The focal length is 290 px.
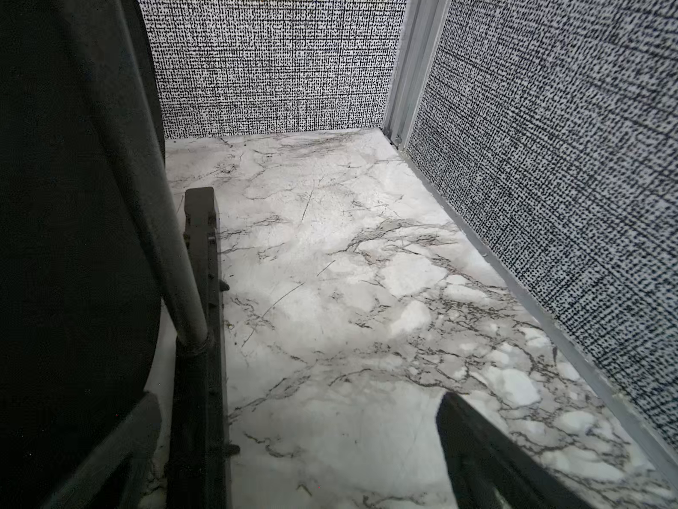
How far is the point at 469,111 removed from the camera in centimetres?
37.1

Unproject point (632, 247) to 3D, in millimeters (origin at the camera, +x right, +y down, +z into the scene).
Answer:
(216, -5, 247)

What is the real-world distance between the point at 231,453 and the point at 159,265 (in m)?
0.10

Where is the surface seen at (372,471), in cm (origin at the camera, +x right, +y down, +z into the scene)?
(1.6, 10.6, 15.6)

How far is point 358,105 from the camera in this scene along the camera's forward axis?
0.46m

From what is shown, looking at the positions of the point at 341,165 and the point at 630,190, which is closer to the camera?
the point at 630,190

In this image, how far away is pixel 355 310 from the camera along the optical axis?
0.22 metres

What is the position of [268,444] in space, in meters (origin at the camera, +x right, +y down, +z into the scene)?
(-0.040, 0.097, 0.156)

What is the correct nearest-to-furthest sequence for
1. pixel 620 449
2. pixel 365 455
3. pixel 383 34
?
pixel 365 455
pixel 620 449
pixel 383 34

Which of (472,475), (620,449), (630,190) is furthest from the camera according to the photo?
(630,190)

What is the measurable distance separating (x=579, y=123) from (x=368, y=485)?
30.3 centimetres

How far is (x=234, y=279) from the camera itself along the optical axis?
0.23 metres

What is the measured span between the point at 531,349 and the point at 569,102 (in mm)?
199

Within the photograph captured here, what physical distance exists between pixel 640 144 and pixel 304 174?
0.922 ft

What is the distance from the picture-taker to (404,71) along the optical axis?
434 millimetres

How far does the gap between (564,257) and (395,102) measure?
12.13 inches

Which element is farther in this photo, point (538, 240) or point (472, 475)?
point (538, 240)

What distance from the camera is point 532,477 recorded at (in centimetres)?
7.1

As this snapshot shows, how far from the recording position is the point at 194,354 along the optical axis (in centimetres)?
15.7

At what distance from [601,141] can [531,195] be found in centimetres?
6.7

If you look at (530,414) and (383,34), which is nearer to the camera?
(530,414)

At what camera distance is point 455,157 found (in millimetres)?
401

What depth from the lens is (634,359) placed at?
0.25m
